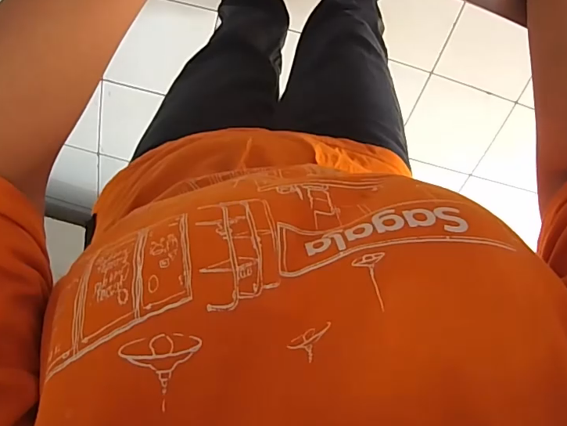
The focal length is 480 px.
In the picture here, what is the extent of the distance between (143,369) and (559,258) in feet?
0.794

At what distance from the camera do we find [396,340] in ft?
0.596

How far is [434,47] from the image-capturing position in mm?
1234

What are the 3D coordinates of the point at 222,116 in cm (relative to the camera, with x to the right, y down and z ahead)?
(-8.4, -13.2, 64.6)

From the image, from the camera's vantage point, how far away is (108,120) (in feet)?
4.601

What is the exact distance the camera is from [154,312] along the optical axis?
7.05 inches

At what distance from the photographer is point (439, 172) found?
148.2 centimetres

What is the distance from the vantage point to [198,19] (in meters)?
1.182

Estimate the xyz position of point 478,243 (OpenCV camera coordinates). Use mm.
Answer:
(89, 16, 208)

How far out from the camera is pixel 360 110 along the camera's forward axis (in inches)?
22.49

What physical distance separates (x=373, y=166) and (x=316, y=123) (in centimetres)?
9.7

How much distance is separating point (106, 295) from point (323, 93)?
488mm

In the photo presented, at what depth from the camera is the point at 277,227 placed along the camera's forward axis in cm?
22.4

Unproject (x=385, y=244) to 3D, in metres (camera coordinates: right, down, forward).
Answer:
(0.045, 0.015, 0.209)

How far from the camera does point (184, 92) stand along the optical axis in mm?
667

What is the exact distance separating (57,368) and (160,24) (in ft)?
3.928
